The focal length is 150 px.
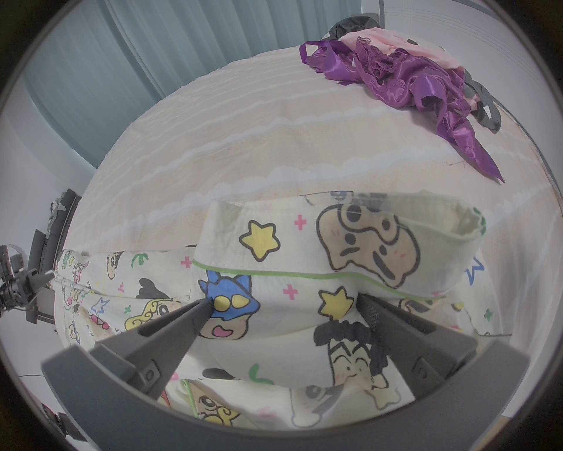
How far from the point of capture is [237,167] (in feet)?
0.41

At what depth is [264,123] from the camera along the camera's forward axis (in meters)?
0.15

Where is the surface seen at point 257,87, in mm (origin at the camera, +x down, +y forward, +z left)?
(-261, 223, 45)

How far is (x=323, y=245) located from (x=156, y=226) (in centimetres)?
14.9

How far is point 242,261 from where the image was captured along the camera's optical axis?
8.1 cm

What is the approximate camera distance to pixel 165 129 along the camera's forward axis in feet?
0.83

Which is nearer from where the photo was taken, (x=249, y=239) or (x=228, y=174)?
(x=249, y=239)

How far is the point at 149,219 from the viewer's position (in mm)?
128

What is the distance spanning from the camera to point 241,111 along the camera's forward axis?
0.589ft

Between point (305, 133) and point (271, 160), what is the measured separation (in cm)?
4.5

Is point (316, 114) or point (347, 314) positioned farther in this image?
point (316, 114)

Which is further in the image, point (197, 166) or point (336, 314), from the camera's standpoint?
point (197, 166)

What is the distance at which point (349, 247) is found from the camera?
7.3cm

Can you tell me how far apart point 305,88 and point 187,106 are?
12.50 inches

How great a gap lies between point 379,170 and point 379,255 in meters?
0.07

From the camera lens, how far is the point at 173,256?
10.1cm

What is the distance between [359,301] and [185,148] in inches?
9.69

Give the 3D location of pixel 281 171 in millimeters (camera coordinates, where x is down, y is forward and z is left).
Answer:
(-42, 112, -1)

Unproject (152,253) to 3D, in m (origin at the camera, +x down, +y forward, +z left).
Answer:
(0.023, 0.101, 0.106)

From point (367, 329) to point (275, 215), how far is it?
0.275 ft

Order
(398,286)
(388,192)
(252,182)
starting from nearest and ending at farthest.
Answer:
1. (398,286)
2. (388,192)
3. (252,182)

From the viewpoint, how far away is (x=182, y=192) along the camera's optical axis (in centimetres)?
13.0

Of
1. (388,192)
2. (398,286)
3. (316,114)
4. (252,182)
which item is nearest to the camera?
(398,286)
